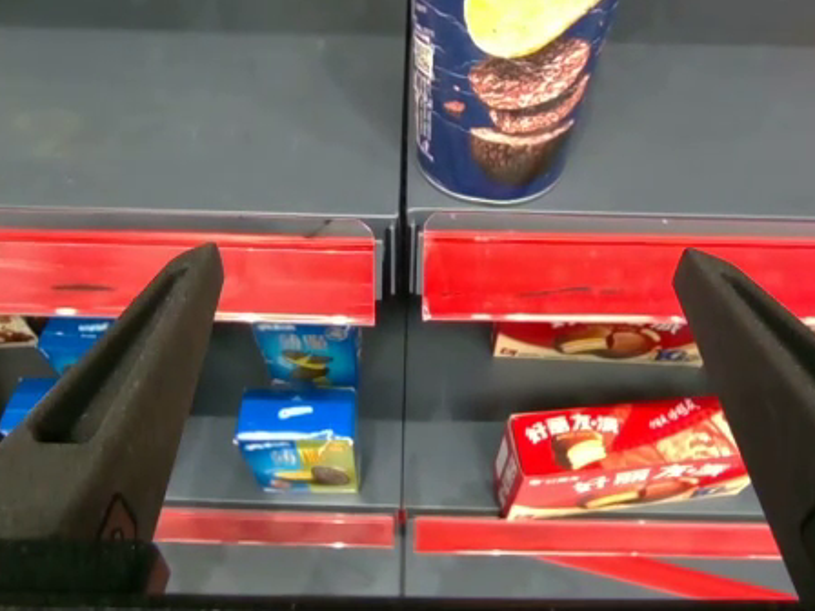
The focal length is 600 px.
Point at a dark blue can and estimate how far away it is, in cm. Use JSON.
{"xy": [512, 11], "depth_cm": 19.6}
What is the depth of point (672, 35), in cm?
33.3
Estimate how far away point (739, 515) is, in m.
0.592
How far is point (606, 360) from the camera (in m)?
0.699
